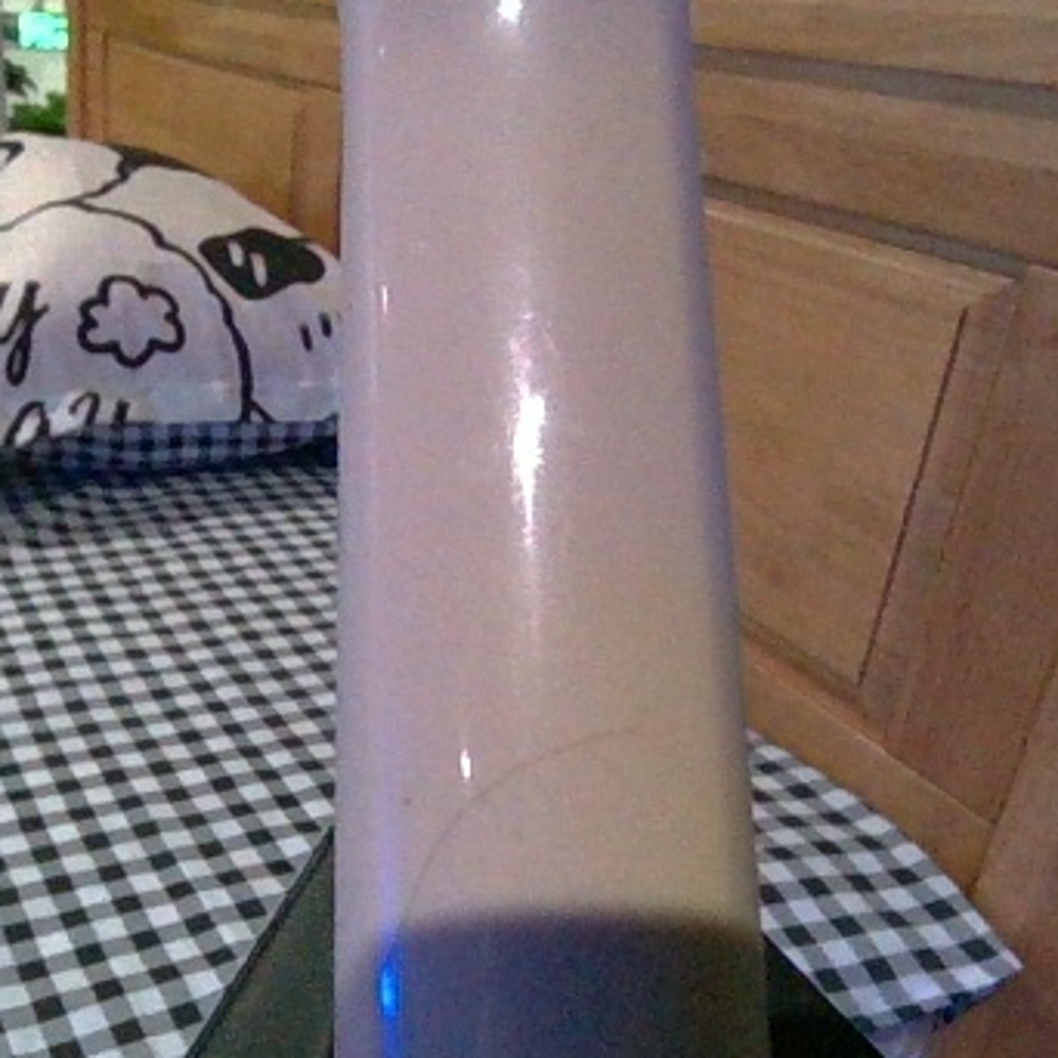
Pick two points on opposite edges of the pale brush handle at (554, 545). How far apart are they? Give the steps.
Physical size ≈ 2.4 cm
Opposite edges: (342, 553), (732, 540)
Size in the image = sqrt((732 - 342)^2 + (553 - 540)^2) = 390 px
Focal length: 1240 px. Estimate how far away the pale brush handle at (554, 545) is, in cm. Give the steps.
Distance from the camera = focal length * physical size / size in the image = 1240 * 2.4 / 390 = 7.6 cm
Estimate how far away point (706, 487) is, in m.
0.076
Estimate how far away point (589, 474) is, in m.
0.074
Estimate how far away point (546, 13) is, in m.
0.083
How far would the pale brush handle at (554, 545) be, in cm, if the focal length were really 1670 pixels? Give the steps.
Distance from the camera = focal length * physical size / size in the image = 1670 * 2.4 / 390 = 10.3 cm
